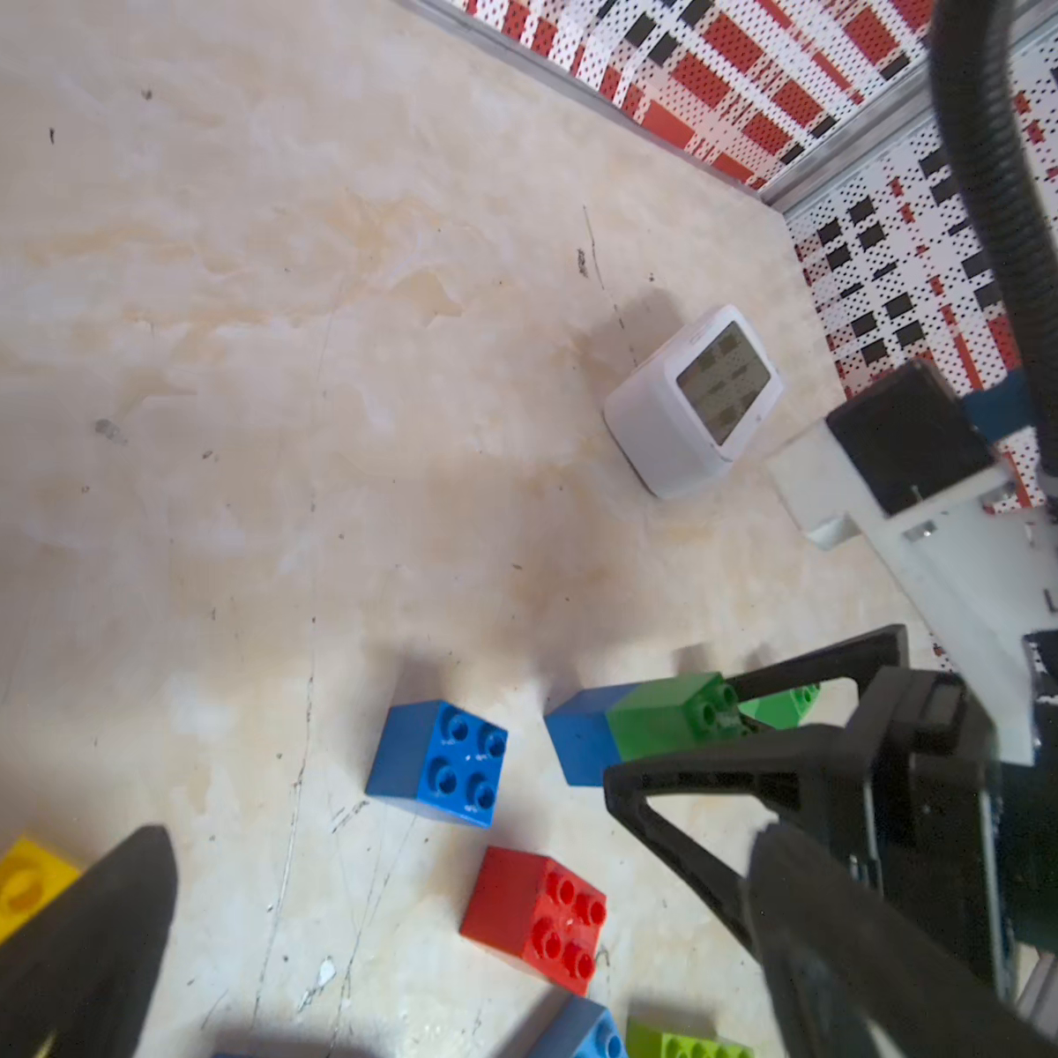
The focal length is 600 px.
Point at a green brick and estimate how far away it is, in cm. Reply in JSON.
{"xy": [677, 714], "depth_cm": 22.2}
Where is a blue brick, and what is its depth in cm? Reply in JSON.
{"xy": [436, 765], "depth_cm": 19.7}
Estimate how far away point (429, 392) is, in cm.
29.5
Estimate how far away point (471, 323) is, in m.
0.325
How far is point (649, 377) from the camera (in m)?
0.341
